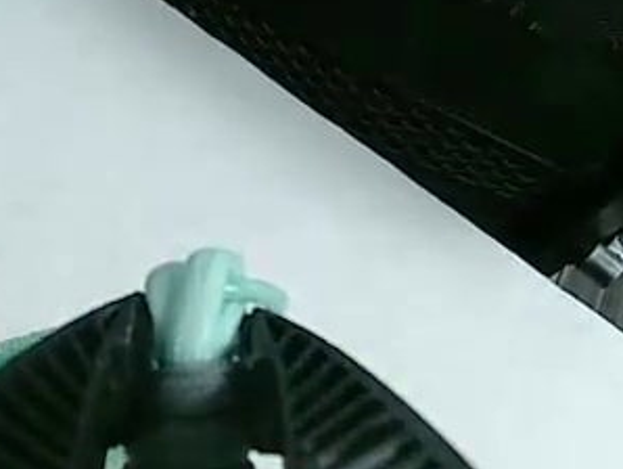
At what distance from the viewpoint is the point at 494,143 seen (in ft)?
2.46

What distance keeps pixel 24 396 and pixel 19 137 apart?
0.39 m

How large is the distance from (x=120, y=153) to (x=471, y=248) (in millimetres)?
217

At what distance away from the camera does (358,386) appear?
119mm

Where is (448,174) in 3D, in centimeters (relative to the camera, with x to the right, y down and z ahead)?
(11.2, -4.9, 78.7)

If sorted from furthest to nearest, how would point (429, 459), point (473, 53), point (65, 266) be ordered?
point (473, 53), point (65, 266), point (429, 459)

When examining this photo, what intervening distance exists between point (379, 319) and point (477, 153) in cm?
28.2

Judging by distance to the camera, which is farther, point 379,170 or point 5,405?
point 379,170

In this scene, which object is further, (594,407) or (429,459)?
(594,407)

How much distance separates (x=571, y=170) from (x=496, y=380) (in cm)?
25.3

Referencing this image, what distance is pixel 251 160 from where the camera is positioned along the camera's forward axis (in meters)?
0.54

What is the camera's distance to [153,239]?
1.591ft

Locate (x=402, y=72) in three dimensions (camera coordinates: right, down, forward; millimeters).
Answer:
(70, -124, 724)

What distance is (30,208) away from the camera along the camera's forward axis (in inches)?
18.28

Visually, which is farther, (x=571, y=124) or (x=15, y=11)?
(x=571, y=124)

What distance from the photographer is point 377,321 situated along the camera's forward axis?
51.8cm

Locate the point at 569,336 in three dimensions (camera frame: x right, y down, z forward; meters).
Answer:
(0.149, 0.058, 0.570)

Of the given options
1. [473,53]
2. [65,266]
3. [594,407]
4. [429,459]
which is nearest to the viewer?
[429,459]

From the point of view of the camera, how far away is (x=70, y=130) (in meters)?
0.50

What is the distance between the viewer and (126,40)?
1.796ft

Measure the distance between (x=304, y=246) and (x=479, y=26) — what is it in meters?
0.22

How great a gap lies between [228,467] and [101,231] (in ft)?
1.17

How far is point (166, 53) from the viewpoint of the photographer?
0.56m
